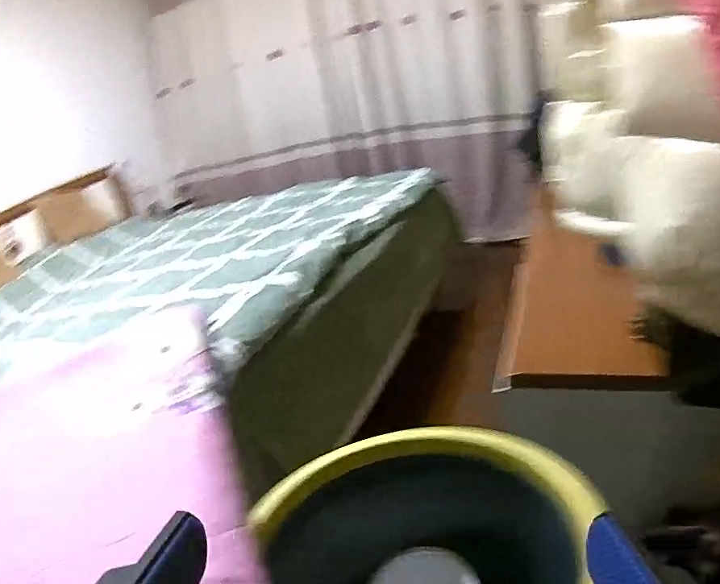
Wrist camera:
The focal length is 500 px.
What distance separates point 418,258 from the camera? Its depth is about 71.3 inches.
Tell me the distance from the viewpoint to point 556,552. Depth: 11.2 inches.
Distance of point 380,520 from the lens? Its depth is about 14.3 inches.
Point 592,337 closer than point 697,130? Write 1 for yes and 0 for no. 0
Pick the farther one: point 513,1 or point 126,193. Point 126,193, by depth.
